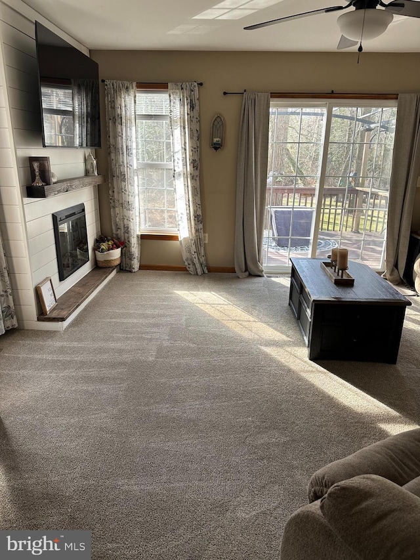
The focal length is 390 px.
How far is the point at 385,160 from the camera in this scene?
474 centimetres

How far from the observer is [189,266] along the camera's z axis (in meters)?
5.05

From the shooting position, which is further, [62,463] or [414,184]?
[414,184]

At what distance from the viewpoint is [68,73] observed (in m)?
3.46

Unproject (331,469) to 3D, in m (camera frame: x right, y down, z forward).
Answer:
(0.41, 0.65, 1.31)

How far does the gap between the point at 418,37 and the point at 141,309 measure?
3.78 m

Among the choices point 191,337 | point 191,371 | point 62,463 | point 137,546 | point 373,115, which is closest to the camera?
point 137,546

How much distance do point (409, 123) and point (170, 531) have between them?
15.5 ft

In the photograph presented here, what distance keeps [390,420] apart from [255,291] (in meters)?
2.34

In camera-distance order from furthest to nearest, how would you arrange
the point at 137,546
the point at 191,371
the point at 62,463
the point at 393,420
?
the point at 191,371 → the point at 393,420 → the point at 62,463 → the point at 137,546

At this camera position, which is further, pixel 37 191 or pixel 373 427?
pixel 37 191

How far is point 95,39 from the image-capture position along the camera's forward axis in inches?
159

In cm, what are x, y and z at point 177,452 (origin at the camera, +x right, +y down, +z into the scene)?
(-18, 93, 208)

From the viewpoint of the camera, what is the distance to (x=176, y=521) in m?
1.69

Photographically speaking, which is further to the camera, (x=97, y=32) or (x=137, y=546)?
(x=97, y=32)

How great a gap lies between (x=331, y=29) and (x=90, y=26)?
223 cm

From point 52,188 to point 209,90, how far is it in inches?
92.8

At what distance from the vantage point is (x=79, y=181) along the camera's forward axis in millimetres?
3939

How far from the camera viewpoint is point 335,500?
1002 millimetres

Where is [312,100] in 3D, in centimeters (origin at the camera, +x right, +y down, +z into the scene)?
(120, -210, 452)

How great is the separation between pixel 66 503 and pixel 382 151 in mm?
4794

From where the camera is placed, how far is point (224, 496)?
1816mm

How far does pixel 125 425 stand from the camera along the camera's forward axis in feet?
7.48
